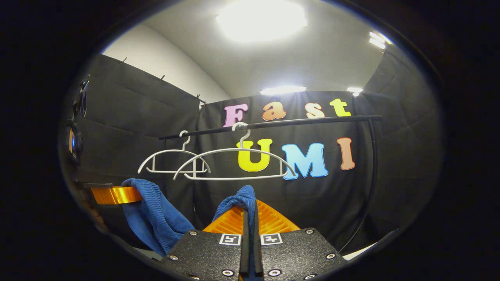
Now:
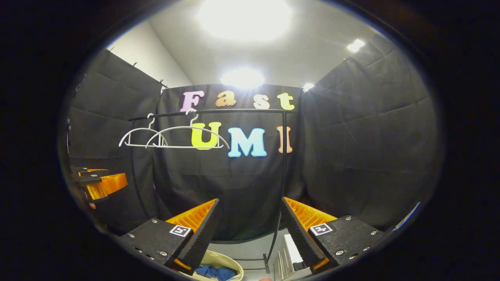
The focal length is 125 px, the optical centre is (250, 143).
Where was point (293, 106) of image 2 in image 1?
[348, 113]
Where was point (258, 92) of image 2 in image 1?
[308, 100]
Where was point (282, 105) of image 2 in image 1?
[337, 113]
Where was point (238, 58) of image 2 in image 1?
[273, 68]
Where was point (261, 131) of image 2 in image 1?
[320, 146]
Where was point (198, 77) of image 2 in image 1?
[237, 91]
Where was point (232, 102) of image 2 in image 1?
[281, 114]
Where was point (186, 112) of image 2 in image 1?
[232, 127]
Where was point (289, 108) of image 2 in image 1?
[346, 115]
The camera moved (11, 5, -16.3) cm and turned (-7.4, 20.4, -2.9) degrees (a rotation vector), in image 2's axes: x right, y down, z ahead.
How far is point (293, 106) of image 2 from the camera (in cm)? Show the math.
Match in image 1: (348, 113)
Lens distortion: too large to triangulate
Depth by eye: about 127.2 cm
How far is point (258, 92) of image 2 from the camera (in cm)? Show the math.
Match in image 1: (308, 100)
Lens distortion: too large to triangulate
Depth by eye: about 131.0 cm
